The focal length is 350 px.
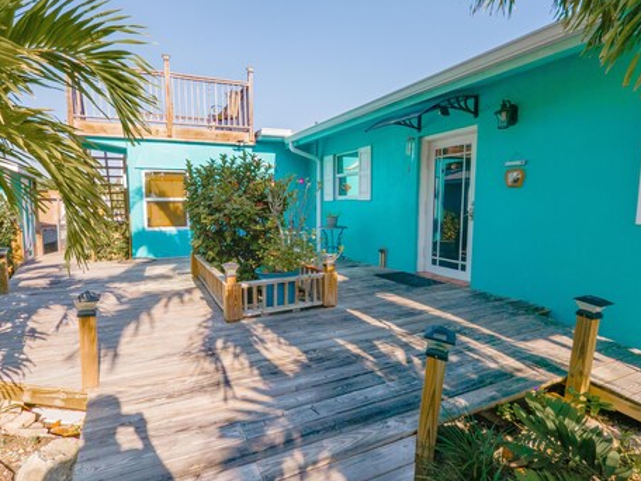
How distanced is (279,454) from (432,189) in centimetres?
482

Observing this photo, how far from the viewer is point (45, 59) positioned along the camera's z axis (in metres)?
1.77

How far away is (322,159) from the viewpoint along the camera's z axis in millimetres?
8304

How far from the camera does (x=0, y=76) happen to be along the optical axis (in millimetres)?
1355

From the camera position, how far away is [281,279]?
3.92 metres

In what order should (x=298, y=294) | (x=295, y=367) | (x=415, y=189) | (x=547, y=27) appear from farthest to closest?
(x=415, y=189) → (x=298, y=294) → (x=547, y=27) → (x=295, y=367)

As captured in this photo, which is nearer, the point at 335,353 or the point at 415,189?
the point at 335,353

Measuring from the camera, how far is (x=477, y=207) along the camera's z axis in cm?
498

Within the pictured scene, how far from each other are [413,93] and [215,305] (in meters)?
3.83

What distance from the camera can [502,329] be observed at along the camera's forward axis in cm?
368

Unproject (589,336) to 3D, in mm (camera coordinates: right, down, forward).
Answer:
(1818, 662, 2654)

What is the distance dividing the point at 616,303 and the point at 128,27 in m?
4.57

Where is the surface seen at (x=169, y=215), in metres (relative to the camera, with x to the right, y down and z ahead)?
(-3.46, -0.55, 7.66)

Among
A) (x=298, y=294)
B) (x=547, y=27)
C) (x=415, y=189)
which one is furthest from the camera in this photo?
(x=415, y=189)

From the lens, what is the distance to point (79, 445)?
198 cm

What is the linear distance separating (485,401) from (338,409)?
3.20 ft

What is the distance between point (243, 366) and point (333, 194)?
576 cm

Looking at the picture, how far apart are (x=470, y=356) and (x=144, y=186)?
6906 mm

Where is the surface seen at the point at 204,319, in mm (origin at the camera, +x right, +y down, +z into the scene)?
(-1293, 871, 3756)

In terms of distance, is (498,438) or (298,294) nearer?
(498,438)

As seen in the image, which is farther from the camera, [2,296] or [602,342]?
[2,296]

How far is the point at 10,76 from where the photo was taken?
59.0 inches

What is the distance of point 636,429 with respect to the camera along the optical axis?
8.87 feet
